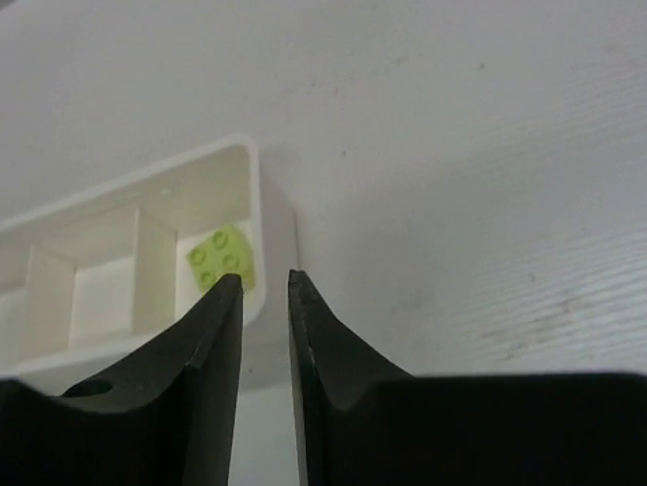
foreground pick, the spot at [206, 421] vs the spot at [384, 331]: the spot at [206, 421]
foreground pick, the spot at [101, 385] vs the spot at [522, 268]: the spot at [101, 385]
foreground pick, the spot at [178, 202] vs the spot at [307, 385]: the spot at [307, 385]
